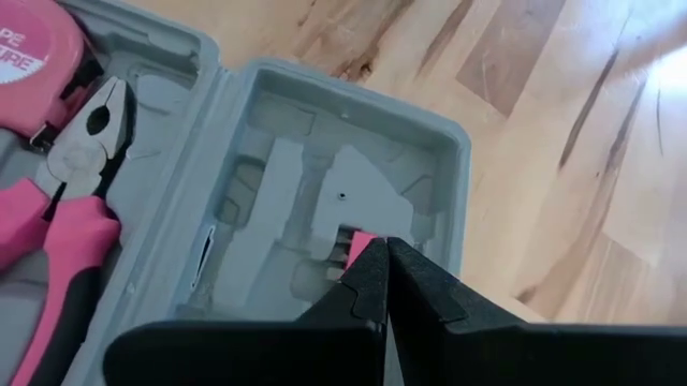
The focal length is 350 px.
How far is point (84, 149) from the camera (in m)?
0.137
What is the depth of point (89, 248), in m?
0.126
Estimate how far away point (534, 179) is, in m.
0.216
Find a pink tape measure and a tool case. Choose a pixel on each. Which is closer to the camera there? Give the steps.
Pink tape measure: pixel (50, 69), depth ≈ 13.7 cm
Tool case: pixel (282, 160), depth ≈ 16.0 cm
Compare the depths: 13.7 < 16.0
Closer: pink tape measure
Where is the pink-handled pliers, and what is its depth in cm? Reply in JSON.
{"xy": [56, 219], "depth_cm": 12.6}
